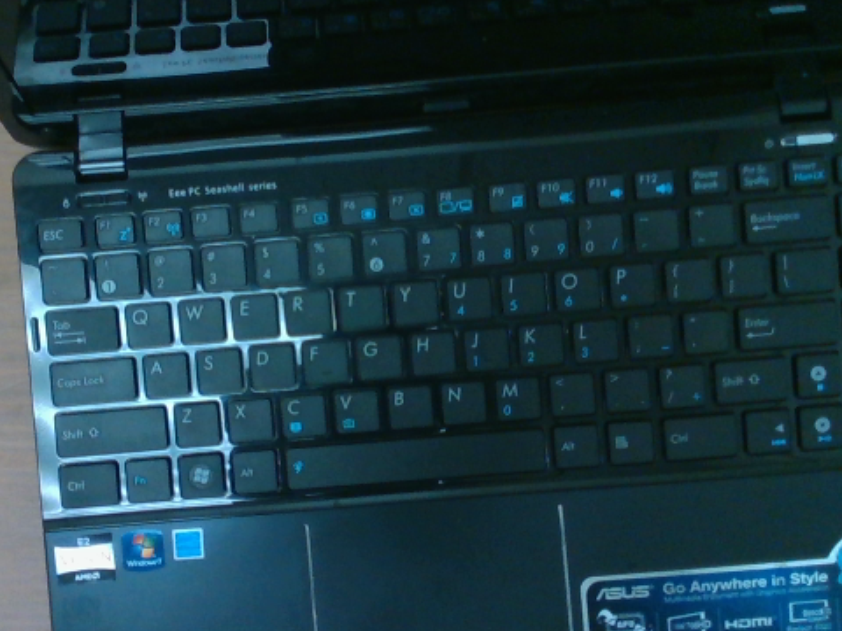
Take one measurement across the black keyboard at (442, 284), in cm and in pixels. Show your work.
Actual size ≈ 10.2 cm
Opposite edges: (434, 155), (455, 485)
Size in the image = √((455 − 434)² + (485 − 155)²) = 331 px
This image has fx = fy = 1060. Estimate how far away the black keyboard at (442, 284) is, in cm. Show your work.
Distance = focal length × actual size / size in the image = 1060 × 10.2 / 331 = 32.7 cm
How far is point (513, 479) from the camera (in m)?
0.324
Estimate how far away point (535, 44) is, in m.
0.327
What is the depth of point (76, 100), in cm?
33.0
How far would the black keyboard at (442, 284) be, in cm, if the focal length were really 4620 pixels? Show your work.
Distance = focal length × actual size / size in the image = 4620 × 10.2 / 331 = 142.4 cm
